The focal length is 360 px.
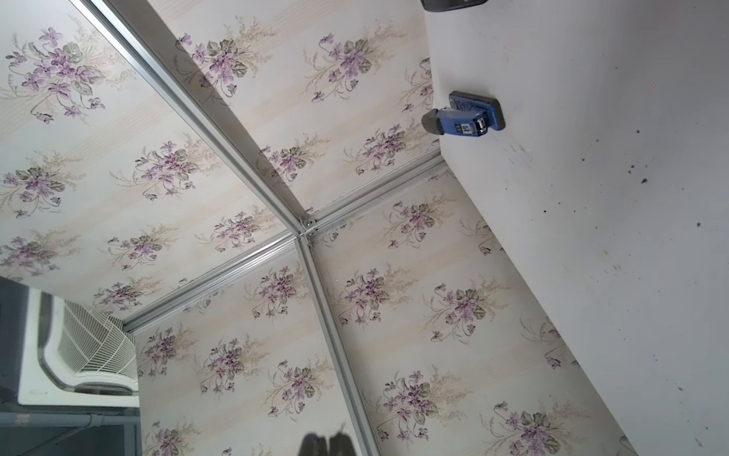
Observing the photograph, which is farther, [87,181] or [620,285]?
[87,181]

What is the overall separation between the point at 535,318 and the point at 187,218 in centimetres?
73.1

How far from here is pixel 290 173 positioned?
2.528 feet

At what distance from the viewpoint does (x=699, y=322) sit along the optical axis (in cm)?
31.2

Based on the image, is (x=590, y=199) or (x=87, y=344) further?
(x=87, y=344)

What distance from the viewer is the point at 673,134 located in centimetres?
25.7

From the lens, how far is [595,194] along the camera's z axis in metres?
0.37

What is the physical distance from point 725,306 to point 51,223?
0.92m

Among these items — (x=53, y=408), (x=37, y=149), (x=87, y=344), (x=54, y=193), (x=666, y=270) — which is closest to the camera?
(x=666, y=270)

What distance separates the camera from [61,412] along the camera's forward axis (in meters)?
1.56

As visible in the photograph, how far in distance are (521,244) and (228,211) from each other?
58.6cm

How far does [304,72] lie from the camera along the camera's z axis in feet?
2.02

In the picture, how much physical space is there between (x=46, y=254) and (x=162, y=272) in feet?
0.79

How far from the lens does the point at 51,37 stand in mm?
427

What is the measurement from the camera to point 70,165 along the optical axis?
55.8cm

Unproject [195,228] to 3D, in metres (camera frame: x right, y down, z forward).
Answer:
(-0.389, 0.001, 0.781)

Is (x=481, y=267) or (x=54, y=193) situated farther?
(x=481, y=267)

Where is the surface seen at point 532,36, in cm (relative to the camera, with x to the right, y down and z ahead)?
(14.5, -15.7, 34.9)

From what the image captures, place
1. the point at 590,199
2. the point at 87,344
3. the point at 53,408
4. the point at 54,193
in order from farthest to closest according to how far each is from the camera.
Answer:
the point at 87,344, the point at 53,408, the point at 54,193, the point at 590,199

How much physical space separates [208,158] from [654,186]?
0.64 m

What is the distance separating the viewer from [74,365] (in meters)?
1.70

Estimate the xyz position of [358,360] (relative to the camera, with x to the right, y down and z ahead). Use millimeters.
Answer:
(-15, 265, 764)

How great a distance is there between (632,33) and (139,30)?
0.53m
